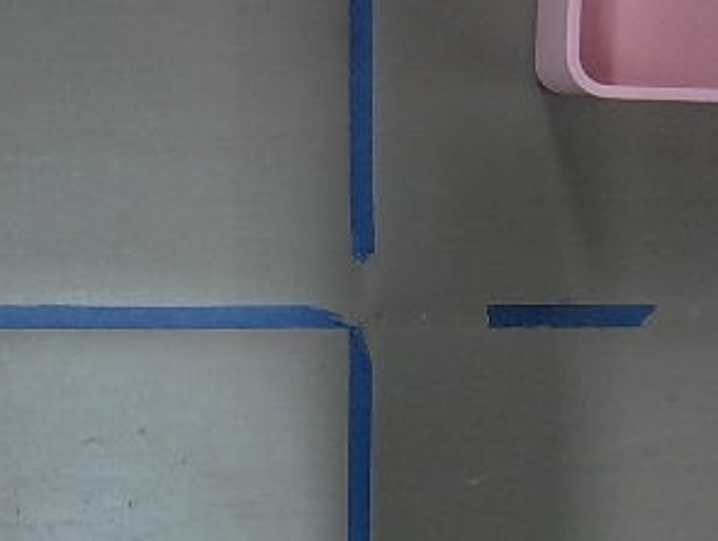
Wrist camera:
Can you tell how far the point at (475,349) is from the camera? Answer: approximately 500 mm
what is distance of the point at (378,427) to the camera Answer: approximately 501 mm
Give me the depth of the point at (220,88). Answer: approximately 485 mm
What distance is there between the point at (8,118) and the point at (378,427)? Answer: approximately 209 mm
Let me know the depth of the point at (295,130). Answer: approximately 488 mm
